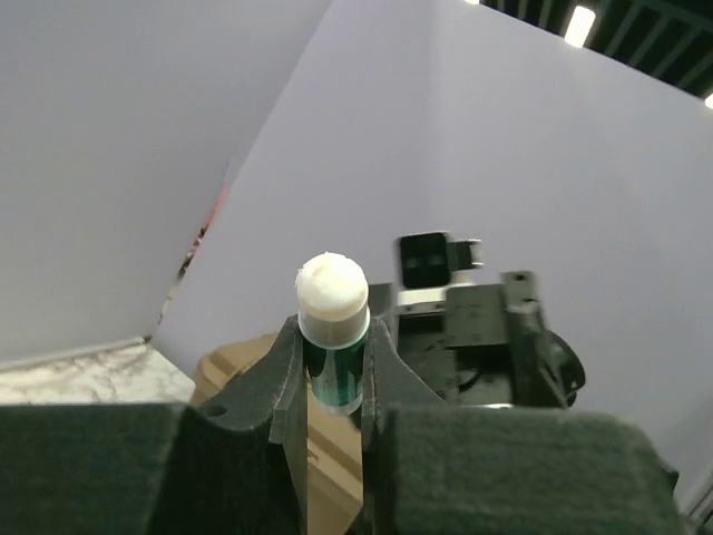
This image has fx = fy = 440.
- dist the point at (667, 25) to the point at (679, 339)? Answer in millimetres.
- 2330 millimetres.
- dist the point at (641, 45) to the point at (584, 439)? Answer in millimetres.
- 3164 millimetres.
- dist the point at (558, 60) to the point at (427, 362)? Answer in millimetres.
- 715 millimetres.
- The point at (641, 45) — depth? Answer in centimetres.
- 244.7 centimetres.
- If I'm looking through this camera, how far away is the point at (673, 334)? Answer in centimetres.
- 70.7 centimetres.
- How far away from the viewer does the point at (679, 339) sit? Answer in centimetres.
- 70.5 centimetres.
